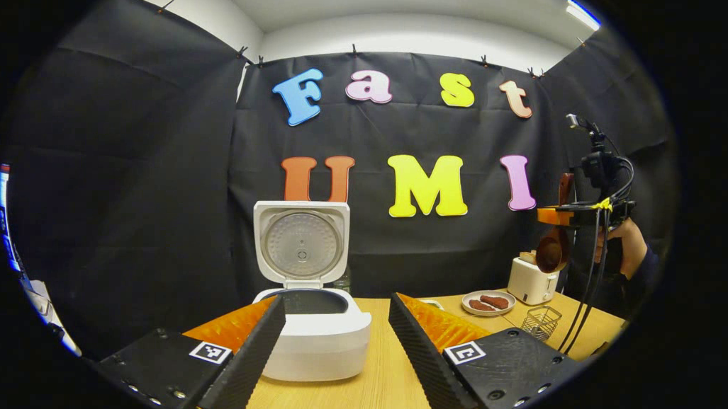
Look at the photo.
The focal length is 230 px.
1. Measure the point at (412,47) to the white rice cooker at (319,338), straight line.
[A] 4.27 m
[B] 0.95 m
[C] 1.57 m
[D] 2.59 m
C
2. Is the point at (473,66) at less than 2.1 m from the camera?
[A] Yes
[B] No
A
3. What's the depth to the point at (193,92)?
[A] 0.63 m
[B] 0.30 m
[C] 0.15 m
A
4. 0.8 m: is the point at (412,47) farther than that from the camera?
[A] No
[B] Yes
B
